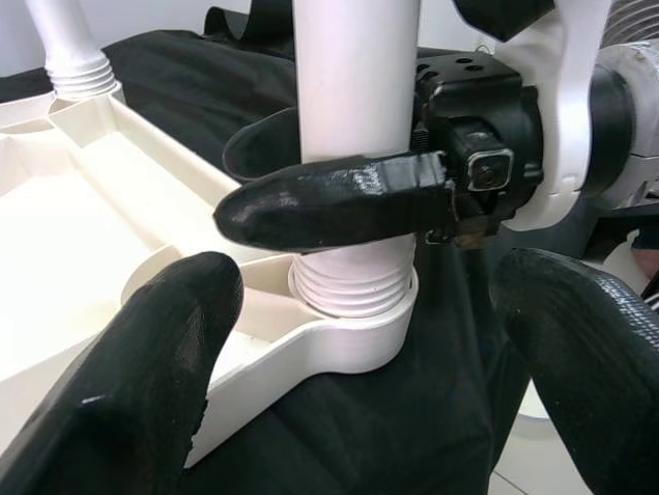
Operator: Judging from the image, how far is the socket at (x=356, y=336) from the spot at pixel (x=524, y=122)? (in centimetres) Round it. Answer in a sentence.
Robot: The socket at (x=356, y=336) and the spot at pixel (x=524, y=122) are 9 centimetres apart.
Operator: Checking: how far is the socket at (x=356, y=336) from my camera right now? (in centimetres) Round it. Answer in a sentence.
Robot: The distance between the lens and the socket at (x=356, y=336) is 16 centimetres.
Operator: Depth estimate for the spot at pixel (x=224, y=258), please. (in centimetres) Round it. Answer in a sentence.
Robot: The z-distance from the camera to the spot at pixel (x=224, y=258) is 9 centimetres.
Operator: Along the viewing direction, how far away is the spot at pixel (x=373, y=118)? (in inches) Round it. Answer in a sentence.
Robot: From the viewpoint of this photo, the spot at pixel (x=373, y=118) is 5 inches away.
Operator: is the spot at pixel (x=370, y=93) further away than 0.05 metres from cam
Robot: Yes
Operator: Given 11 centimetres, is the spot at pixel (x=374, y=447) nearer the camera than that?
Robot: No
